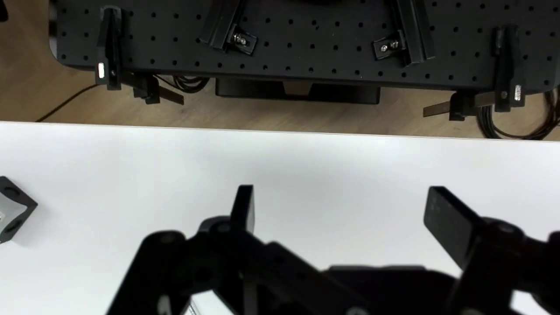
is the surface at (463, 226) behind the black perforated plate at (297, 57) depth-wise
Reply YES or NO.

NO

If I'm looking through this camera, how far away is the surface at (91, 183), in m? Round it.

about 0.51 m

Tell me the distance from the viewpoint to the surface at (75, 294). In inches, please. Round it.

about 21 in

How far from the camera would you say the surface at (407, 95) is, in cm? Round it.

about 122 cm

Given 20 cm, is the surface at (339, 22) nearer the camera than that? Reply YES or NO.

NO

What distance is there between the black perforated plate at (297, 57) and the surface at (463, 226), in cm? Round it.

about 34 cm

